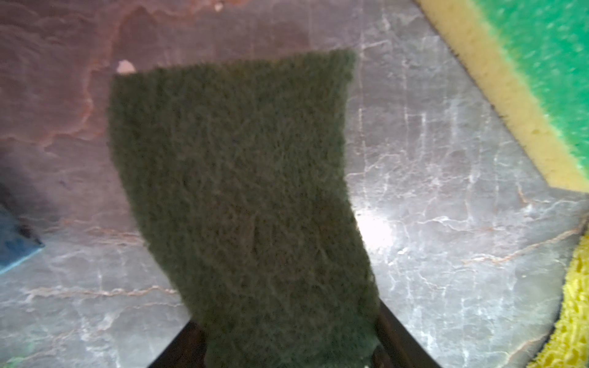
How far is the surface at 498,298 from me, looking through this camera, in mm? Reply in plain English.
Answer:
The range from the camera to the surface at 498,298 is 110 mm.
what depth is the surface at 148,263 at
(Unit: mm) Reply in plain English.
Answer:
The surface at 148,263 appears at a camera distance of 90 mm.
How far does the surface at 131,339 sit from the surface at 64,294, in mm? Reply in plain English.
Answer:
Straight-line distance, the surface at 64,294 to the surface at 131,339: 34 mm.
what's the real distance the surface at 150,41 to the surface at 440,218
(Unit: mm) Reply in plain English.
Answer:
A straight line from the surface at 150,41 to the surface at 440,218 would be 133 mm long.
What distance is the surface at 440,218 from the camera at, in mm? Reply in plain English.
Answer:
Measured from the camera, the surface at 440,218 is 94 mm away.
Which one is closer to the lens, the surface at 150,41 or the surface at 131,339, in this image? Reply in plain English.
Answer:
Checking the surface at 150,41 against the surface at 131,339, the one with less depth is the surface at 150,41.
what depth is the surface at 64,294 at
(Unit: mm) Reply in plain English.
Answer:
The distance from the camera to the surface at 64,294 comes out to 90 mm.
